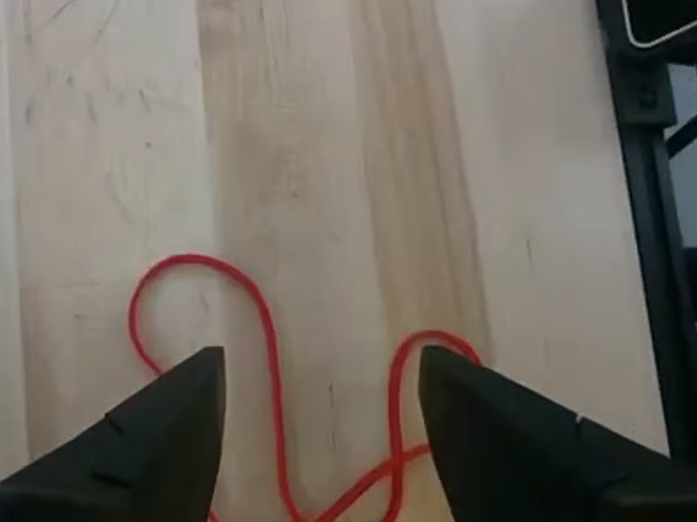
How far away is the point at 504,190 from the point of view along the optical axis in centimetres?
17.7

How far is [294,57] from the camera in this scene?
154 mm

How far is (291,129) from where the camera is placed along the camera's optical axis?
15.1 cm

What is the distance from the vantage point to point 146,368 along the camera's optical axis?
0.127 metres

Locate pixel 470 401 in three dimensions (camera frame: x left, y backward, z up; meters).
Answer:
(-0.018, -0.088, -0.021)

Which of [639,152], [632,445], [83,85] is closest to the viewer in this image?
[632,445]

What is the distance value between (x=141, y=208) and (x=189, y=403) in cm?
7.0

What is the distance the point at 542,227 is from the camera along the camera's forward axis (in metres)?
0.181

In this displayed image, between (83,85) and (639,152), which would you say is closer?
(83,85)

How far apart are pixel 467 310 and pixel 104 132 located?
0.108 m

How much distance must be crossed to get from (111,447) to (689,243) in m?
0.201

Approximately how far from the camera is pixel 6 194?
119 mm

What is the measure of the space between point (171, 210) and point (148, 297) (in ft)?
0.072

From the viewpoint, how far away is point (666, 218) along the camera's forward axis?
0.663 feet

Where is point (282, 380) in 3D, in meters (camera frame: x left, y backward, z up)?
(0.017, -0.141, -0.030)

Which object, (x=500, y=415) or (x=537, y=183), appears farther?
(x=537, y=183)

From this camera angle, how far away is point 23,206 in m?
0.120
